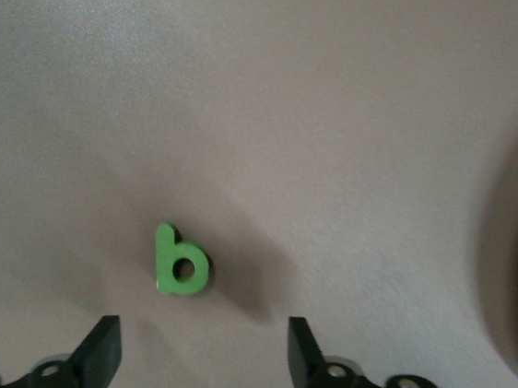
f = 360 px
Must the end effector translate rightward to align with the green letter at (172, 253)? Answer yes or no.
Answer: no
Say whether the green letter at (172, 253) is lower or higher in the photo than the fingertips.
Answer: higher
